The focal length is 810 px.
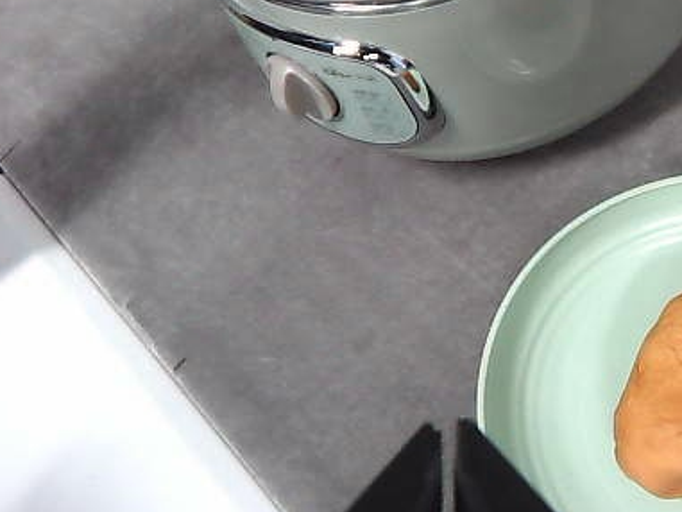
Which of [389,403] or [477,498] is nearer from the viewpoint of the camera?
[477,498]

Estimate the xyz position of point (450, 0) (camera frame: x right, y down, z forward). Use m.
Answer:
(0.041, -0.097, 0.304)

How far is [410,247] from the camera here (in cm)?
42.0

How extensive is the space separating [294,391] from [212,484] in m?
0.060

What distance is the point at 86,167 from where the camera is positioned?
0.538 metres

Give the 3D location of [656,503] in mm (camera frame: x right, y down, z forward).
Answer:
(128, 101, 317)

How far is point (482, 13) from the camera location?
12.15 inches

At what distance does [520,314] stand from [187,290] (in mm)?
199

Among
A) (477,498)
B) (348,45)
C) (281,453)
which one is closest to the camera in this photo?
(477,498)

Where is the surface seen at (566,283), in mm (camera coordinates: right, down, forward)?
(103, 13, 362)

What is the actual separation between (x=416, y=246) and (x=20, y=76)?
1.110ft

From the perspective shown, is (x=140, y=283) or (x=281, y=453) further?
(x=140, y=283)

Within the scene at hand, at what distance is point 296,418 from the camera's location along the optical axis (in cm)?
40.8

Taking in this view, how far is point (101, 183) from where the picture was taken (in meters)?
0.527

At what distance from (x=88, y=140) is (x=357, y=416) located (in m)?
0.272

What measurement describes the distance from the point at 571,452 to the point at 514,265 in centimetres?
9.7

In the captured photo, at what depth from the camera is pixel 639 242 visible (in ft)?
1.175

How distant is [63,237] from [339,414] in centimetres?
22.4

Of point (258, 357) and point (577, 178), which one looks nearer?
point (577, 178)

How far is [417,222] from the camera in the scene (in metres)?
0.425

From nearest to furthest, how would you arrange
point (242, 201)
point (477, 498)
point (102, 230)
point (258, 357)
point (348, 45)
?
point (477, 498), point (348, 45), point (258, 357), point (242, 201), point (102, 230)

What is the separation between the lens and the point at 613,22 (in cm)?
32.8

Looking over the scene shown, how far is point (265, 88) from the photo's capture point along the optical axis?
1.656 ft
